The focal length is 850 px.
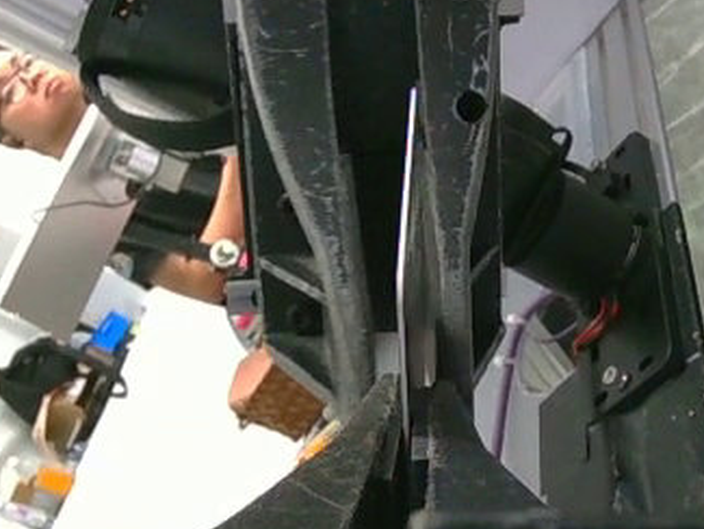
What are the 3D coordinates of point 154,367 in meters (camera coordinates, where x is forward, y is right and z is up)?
(2.914, -0.646, -0.344)

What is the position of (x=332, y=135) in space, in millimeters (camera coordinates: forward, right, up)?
(197, -4, 29)

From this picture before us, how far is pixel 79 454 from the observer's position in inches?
115.45

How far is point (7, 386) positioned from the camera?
119.64 inches

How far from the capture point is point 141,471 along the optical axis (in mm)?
2657

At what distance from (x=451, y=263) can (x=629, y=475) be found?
10.25 inches

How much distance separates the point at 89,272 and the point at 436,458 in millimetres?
1045

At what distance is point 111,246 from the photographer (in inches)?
43.29

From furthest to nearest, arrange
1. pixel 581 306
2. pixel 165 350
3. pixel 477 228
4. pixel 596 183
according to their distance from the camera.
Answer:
1. pixel 165 350
2. pixel 596 183
3. pixel 581 306
4. pixel 477 228

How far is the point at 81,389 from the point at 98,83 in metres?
2.902

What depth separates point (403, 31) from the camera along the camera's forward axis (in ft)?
0.682

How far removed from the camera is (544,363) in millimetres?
520

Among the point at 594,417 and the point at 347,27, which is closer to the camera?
the point at 347,27

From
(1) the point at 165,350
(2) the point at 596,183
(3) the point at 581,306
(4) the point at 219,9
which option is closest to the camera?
(4) the point at 219,9

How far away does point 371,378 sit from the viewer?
17.2 cm

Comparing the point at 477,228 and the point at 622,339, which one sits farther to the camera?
the point at 622,339

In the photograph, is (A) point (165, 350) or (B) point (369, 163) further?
(A) point (165, 350)

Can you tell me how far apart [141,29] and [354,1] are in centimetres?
11.2

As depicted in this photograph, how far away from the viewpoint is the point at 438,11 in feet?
0.679

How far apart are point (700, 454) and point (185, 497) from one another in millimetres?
2376

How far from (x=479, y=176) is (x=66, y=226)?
898mm

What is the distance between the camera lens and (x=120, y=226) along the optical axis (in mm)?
1095

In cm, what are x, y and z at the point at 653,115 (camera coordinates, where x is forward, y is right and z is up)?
(54.1, 19.7, 9.7)
